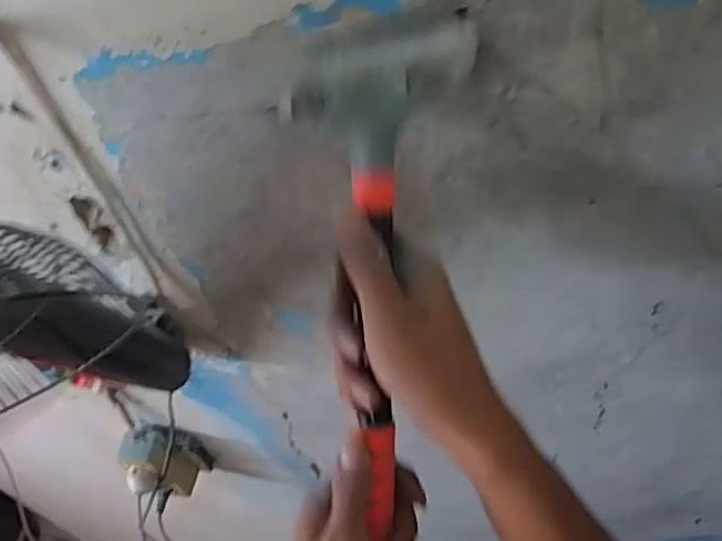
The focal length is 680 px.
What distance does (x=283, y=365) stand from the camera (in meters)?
0.603

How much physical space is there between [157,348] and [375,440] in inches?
10.49

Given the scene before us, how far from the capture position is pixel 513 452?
0.333 metres

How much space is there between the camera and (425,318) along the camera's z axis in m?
0.332

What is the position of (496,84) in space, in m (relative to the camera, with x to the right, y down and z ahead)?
(0.072, -0.095, 0.342)

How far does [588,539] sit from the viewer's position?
1.123ft

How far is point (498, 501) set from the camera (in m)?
0.344

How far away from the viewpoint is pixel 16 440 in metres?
1.055

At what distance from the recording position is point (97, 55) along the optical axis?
358mm

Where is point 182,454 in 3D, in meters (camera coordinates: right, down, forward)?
(-0.206, 0.221, 0.771)

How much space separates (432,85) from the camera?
0.322m

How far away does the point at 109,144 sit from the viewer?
0.413 meters

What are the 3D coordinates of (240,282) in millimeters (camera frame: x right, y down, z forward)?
(-91, 9, 511)

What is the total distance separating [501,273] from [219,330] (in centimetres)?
24.6
